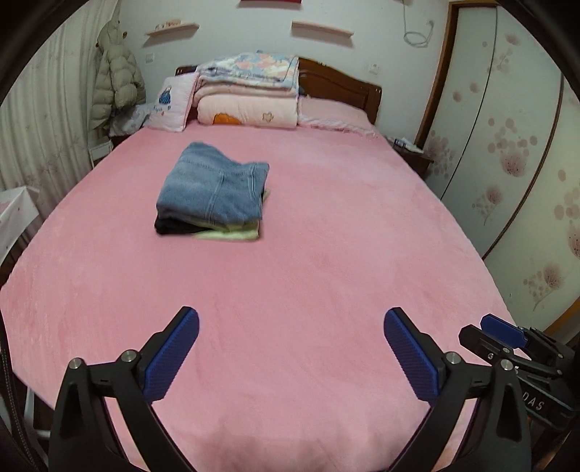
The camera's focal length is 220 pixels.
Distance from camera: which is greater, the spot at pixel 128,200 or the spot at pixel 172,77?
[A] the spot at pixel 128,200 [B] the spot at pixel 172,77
B
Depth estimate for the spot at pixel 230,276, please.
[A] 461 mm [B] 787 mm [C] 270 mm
A
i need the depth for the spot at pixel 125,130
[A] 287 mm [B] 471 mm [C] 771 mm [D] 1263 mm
D
